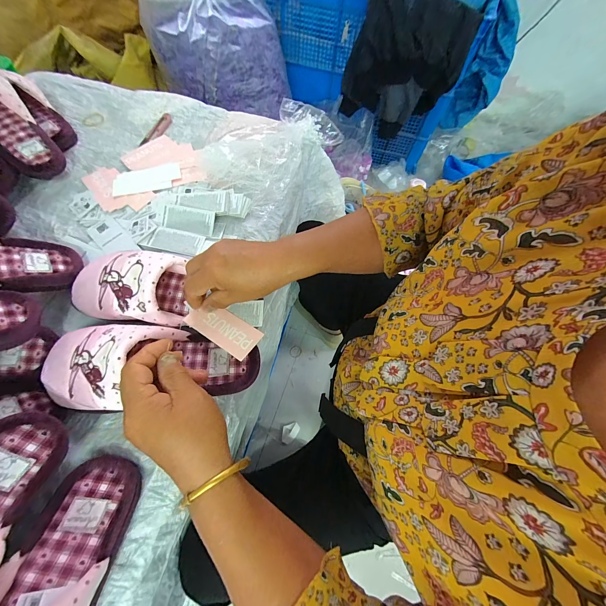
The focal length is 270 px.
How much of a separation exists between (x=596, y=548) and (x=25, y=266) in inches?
21.54

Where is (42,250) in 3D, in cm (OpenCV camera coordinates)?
(-35.3, -7.1, 36.5)

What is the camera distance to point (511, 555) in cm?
13.8

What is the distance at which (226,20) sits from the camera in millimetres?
771

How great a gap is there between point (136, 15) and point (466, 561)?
4.816ft

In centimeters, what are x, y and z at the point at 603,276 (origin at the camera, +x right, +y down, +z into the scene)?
(15.8, -1.4, 14.1)

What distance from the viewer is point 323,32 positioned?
0.90 m

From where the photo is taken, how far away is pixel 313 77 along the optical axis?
1.01 meters

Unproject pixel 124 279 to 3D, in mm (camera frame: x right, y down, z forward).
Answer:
(-215, -28, 324)

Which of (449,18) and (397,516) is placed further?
(449,18)

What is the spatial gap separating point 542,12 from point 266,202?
1.57 metres

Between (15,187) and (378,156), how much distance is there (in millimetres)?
1213

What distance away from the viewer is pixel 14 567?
0.23 metres

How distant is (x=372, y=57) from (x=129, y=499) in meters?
1.15

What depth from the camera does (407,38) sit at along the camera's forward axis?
794mm

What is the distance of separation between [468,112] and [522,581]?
1.68 meters

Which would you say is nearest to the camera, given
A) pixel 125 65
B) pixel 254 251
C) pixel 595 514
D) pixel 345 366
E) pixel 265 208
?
pixel 595 514

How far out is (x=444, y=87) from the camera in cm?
95.3

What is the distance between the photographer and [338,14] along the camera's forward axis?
84.0 centimetres

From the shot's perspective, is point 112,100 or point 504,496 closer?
point 504,496

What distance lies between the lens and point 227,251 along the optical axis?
0.952ft

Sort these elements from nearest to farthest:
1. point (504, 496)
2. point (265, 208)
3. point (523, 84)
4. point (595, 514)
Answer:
point (595, 514) < point (504, 496) < point (265, 208) < point (523, 84)

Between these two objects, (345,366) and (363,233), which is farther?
(345,366)
